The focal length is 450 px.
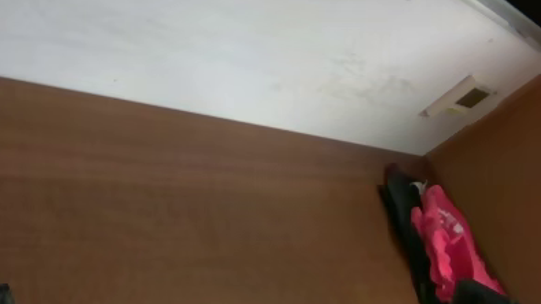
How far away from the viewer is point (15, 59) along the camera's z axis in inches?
20.68

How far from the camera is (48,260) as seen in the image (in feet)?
1.465

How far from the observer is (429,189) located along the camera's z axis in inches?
40.39

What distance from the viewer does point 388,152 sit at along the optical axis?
1.119m

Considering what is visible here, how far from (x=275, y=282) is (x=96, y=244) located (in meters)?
0.259

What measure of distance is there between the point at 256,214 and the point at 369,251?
249 mm

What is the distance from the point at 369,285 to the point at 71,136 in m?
0.525

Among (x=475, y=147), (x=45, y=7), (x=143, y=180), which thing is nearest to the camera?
(x=45, y=7)

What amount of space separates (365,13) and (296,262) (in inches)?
15.31

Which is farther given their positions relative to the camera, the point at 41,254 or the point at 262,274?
the point at 262,274

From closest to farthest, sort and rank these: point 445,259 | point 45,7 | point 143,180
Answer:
1. point 45,7
2. point 143,180
3. point 445,259

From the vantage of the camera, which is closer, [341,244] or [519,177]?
[341,244]

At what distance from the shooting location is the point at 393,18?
2.338 ft

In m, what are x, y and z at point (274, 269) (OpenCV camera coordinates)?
(0.005, 0.168, 0.642)

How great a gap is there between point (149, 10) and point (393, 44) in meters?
0.424

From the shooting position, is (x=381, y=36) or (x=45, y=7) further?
(x=381, y=36)

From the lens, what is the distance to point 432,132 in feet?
3.710

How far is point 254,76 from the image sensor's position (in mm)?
710

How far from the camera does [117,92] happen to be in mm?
636

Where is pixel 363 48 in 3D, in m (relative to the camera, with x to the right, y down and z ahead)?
(0.153, -0.172, 0.750)

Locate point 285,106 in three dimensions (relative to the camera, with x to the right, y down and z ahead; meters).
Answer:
(0.025, -0.083, 0.811)

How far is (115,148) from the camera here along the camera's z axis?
588 mm

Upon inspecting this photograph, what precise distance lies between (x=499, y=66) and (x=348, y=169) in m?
0.379
